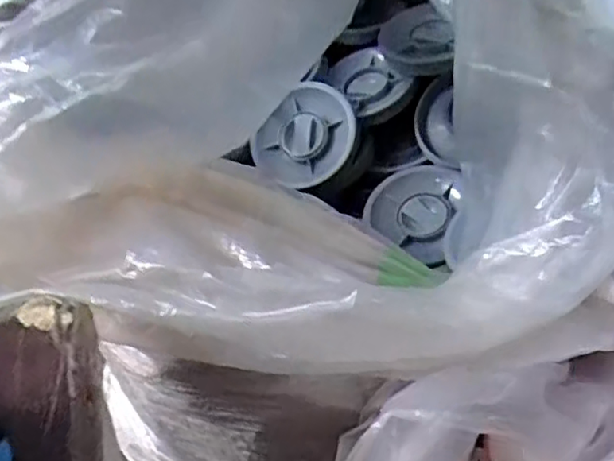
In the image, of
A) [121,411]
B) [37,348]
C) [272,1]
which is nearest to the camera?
[37,348]

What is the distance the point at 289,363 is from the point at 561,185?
0.952 feet

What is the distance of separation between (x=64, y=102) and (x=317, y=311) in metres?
0.25

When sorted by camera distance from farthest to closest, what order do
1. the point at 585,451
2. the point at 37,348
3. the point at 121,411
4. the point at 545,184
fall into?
the point at 121,411 → the point at 545,184 → the point at 585,451 → the point at 37,348

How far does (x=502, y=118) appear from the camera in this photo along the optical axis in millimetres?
589

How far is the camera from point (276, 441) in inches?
27.40

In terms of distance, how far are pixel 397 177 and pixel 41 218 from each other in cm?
42.0

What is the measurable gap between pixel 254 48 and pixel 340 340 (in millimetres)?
451

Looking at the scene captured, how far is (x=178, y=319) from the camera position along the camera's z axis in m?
0.48

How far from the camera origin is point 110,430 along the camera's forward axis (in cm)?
107.5

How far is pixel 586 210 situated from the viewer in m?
0.54

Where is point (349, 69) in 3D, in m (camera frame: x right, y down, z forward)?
(0.060, -0.228, 0.888)

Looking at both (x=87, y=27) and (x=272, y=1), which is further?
(x=272, y=1)

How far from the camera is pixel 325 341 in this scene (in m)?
0.48

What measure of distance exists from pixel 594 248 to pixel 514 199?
145 mm

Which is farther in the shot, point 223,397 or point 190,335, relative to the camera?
point 223,397

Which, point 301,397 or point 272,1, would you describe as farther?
point 272,1

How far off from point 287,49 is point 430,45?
18.0 cm

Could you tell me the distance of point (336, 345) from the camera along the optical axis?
0.48 m

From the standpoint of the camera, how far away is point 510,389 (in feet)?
1.59

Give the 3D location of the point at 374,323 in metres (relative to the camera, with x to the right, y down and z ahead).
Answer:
(0.050, 0.068, 0.464)

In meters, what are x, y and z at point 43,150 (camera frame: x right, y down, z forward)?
(-0.269, -0.082, 0.642)

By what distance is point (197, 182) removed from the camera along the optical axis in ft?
1.99
